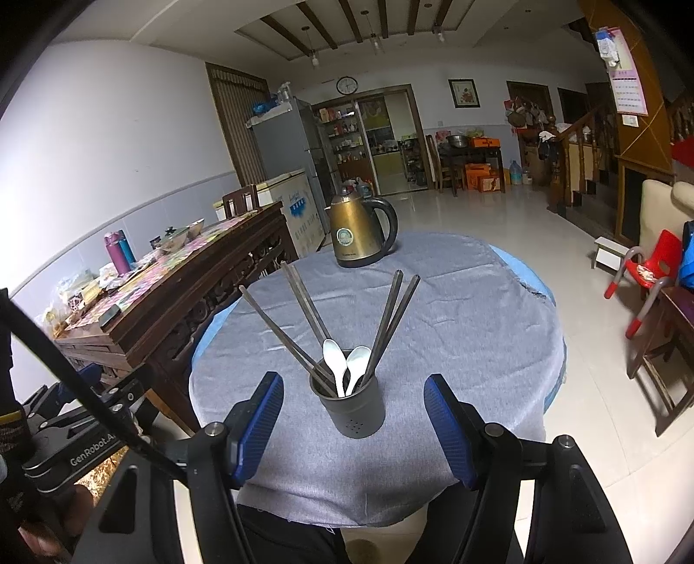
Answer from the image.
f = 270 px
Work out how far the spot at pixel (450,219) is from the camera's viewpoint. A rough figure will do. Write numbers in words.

two hundred seventy-seven centimetres

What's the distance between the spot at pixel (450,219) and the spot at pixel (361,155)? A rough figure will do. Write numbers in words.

two hundred sixty centimetres

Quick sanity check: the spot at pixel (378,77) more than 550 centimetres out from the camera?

no

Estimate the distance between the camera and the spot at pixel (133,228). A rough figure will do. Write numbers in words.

one hundred twenty-three centimetres

